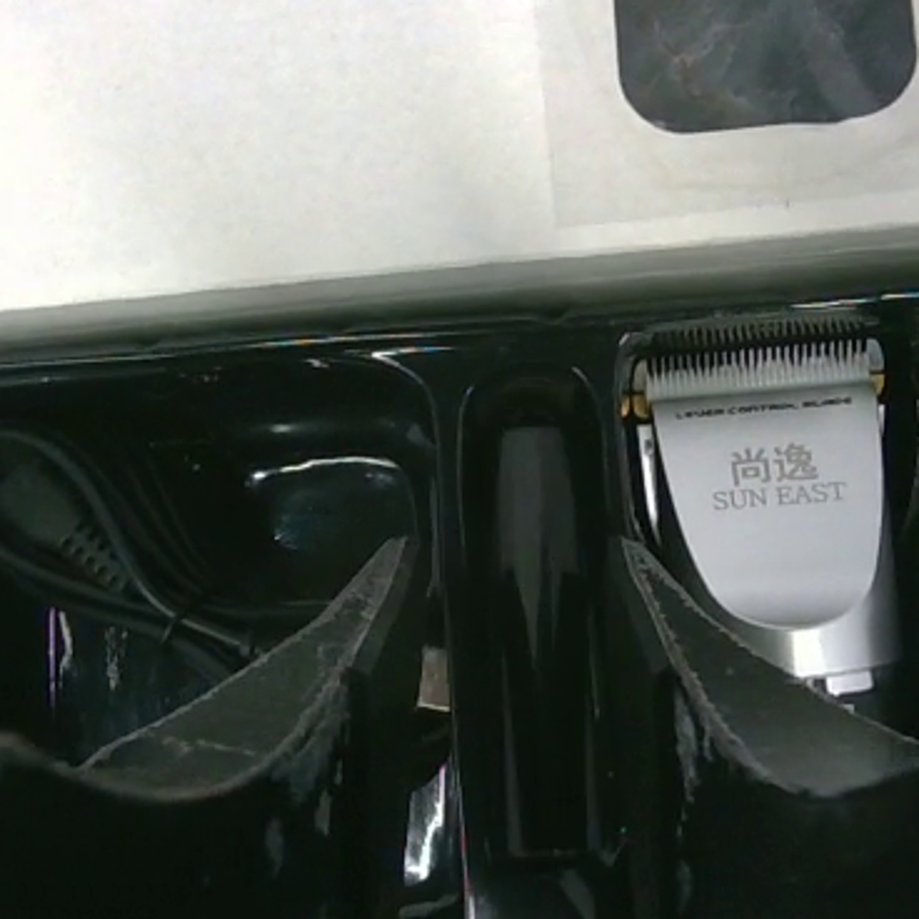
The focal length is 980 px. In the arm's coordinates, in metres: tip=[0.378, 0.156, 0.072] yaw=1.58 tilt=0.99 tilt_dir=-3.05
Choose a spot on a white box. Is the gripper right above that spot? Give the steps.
White box: pixel (98, 83)
Spot straight below the gripper: (525, 565)
Error right in the picture ≈ -0.066 m
Error up in the picture ≈ 0.077 m
Picture right, in the arm's axes = (cos(yaw), sin(yaw)) = (cos(1.58), sin(1.58)) = (-0.009, 1.000)
Picture up, in the arm's axes = (-sin(yaw), cos(yaw)) = (-1.000, -0.009)
Move = error right * picture right + error up * picture up = -0.066 * (-0.009, 1.000) + 0.077 * (-1.000, -0.009) = (-0.076, -0.067) m
Goal = tip + move = (0.378, 0.156) + (-0.076, -0.067) = (0.302, 0.089) m
Length of the move = sqrt((-0.076)^2 + (-0.067)^2) = 0.101 m
Lined up (within 0.02 m)? 0.101 >= 0.02, so no
